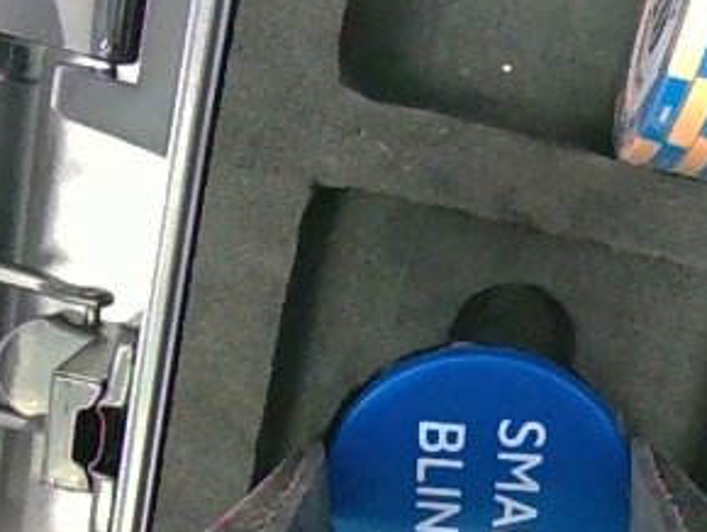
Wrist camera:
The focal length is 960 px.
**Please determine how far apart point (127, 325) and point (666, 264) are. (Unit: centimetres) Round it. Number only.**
8

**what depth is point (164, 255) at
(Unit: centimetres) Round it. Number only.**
14

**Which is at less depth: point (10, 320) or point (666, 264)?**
point (666, 264)

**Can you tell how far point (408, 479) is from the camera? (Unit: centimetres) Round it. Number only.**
14

